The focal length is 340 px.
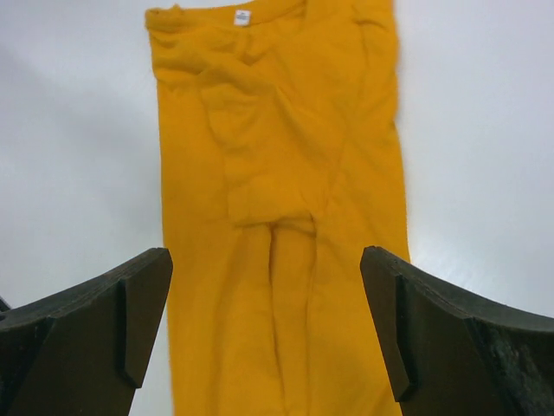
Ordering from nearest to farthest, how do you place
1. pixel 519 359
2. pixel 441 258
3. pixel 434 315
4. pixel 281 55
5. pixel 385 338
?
pixel 519 359 < pixel 434 315 < pixel 385 338 < pixel 441 258 < pixel 281 55

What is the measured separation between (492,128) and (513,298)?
0.476 feet

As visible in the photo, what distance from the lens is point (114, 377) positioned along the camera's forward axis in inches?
3.82

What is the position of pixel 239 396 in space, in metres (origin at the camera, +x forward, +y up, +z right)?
(0.303, -0.167, -0.036)

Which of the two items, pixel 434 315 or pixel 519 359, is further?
pixel 434 315

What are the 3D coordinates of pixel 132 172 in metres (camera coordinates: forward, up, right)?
(0.343, 0.037, -0.149)

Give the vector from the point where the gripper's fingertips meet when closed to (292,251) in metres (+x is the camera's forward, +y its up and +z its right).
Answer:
(0.160, -0.018, 0.018)

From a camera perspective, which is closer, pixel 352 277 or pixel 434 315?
pixel 434 315

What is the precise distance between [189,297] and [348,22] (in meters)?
0.296

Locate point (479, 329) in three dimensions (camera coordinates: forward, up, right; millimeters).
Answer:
(63, -23, 38)

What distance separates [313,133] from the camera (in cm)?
31.3

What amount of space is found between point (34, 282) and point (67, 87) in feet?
0.690

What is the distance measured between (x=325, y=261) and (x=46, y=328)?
0.822ft

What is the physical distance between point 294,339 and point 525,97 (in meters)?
0.292

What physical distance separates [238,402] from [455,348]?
28.1cm

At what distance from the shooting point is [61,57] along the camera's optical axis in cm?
36.9

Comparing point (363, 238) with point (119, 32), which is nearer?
point (363, 238)

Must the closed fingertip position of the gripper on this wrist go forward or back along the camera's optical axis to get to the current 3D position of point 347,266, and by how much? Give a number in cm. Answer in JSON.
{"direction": "forward", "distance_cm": 15.0}

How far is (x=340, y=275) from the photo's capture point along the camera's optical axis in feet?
0.984

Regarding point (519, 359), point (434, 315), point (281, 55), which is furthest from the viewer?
point (281, 55)

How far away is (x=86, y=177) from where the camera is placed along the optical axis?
0.351m

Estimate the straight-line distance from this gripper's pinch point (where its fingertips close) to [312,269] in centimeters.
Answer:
16.4

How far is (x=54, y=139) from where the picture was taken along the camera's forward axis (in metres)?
0.361

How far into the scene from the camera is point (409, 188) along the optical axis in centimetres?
29.9

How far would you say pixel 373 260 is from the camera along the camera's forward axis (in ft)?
0.438

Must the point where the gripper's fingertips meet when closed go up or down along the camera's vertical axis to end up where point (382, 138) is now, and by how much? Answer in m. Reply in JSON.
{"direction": "up", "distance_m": 0.083}

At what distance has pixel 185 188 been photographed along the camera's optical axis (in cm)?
32.6
